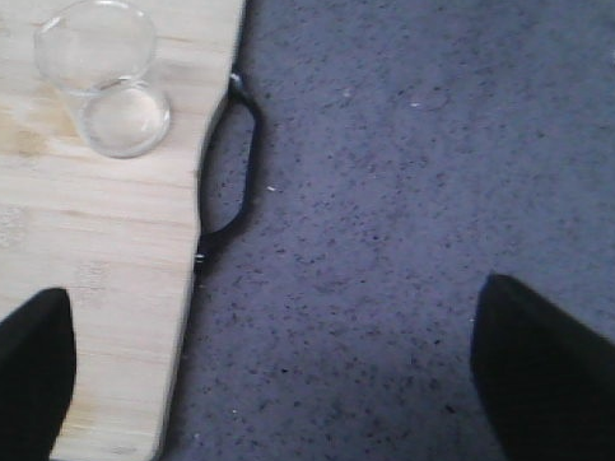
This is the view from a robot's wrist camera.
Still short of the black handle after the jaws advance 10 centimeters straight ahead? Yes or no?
Yes.
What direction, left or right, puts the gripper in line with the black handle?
Left.
